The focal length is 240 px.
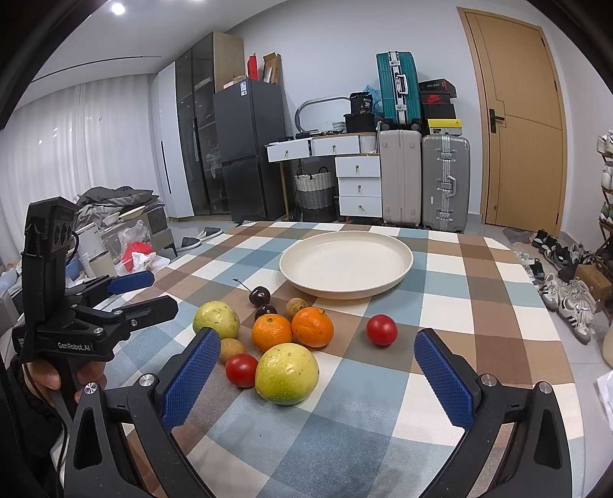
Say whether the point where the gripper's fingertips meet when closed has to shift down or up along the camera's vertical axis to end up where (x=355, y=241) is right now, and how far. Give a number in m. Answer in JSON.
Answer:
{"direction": "up", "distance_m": 0.082}

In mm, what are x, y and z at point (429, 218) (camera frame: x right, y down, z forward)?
(899, -374, 1722)

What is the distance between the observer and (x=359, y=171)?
1829mm

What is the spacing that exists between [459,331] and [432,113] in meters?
2.187

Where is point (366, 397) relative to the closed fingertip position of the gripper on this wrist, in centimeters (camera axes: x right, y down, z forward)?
(4.3, 8.2, 5.5)

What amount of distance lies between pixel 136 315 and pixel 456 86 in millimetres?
2645

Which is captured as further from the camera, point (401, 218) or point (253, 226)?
point (401, 218)

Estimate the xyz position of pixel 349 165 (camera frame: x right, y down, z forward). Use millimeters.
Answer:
(267, -832, 1837)

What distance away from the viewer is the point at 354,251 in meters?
0.439

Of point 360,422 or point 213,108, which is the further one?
point 213,108

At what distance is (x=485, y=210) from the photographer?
1.898 metres

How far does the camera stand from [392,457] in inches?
4.99

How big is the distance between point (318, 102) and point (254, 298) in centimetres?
253.0

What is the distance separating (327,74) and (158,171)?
311.4 cm

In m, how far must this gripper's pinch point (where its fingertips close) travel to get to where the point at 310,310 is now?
0.115

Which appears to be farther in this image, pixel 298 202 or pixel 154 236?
pixel 298 202

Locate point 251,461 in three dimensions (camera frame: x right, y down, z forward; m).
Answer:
(-0.053, 0.157, 0.132)

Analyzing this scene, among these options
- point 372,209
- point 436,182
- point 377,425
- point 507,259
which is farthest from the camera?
point 372,209

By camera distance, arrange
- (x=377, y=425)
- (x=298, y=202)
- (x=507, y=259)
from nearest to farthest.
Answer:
(x=377, y=425) < (x=507, y=259) < (x=298, y=202)

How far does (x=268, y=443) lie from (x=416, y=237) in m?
0.475

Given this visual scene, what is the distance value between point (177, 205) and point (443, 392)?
402.5 cm

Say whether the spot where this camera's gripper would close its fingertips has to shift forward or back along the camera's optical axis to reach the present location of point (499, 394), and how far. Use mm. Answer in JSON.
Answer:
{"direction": "back", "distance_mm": 78}

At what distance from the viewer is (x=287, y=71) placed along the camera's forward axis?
2028mm

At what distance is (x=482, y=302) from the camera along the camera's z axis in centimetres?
27.0

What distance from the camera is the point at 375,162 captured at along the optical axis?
1734 mm

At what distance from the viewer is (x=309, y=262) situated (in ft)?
1.385

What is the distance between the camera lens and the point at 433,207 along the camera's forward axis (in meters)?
1.669
